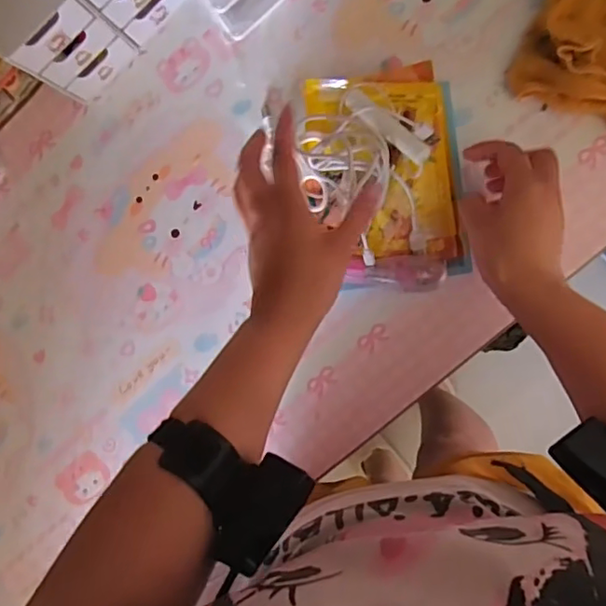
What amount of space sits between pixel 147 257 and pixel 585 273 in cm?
108.8

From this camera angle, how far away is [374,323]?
573 mm

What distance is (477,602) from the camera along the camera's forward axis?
22.2cm

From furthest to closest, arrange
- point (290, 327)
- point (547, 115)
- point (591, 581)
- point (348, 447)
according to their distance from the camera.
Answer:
point (348, 447) > point (547, 115) > point (290, 327) > point (591, 581)

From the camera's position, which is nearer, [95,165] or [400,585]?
[400,585]

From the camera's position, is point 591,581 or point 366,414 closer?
point 591,581

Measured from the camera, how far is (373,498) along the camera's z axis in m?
0.440

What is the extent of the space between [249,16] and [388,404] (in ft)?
1.335

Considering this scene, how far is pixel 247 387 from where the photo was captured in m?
0.397

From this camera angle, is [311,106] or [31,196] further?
[31,196]

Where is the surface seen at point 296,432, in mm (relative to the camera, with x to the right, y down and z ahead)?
(-7, 134, 591)

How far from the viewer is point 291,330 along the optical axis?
414mm

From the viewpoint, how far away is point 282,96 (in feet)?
1.892

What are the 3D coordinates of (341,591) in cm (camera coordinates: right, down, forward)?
(1.6, 12.2, 24.1)

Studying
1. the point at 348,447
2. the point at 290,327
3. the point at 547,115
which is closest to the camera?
the point at 290,327

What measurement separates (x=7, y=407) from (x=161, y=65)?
407 millimetres

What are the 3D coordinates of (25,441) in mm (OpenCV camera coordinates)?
(-307, 153, 627)

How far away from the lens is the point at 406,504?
418 mm

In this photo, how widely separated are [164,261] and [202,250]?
0.042 metres

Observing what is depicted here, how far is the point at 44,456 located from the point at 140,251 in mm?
251

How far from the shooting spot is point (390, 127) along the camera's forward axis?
0.505m

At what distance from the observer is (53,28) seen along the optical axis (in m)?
0.487

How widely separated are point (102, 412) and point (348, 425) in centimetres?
26.7
